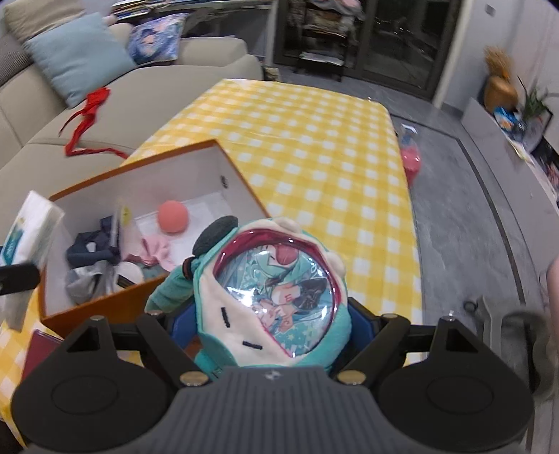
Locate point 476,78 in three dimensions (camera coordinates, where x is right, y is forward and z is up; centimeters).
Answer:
(186.4, 172.4, 142.4)

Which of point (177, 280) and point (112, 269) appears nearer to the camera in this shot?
point (177, 280)

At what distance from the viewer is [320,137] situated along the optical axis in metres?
0.646

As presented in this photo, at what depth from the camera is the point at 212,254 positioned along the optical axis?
13.5 cm

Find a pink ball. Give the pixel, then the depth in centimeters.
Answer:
(173,216), 39.4 centimeters

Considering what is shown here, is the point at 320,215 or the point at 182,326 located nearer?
the point at 182,326

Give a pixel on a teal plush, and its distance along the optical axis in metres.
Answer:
(274, 301), 0.128 metres

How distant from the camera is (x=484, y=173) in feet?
4.786

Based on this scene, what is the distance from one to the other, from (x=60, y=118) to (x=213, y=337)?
1091 millimetres

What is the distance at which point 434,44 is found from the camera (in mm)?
1823

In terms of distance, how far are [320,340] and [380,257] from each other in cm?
35.0

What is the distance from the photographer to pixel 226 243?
13.8cm

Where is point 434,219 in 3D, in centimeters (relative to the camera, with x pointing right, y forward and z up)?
(71.0, 108.8, 4.2)

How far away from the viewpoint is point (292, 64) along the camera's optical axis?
226.4 cm

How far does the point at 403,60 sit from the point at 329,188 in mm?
2507

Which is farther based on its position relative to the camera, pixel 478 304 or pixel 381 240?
pixel 478 304

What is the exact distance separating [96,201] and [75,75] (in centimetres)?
82.8

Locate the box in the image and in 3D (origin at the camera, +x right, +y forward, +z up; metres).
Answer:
(239, 180), at (-0.054, 0.360, 0.063)

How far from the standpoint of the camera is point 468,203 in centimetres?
120.5

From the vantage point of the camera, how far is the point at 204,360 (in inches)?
4.37
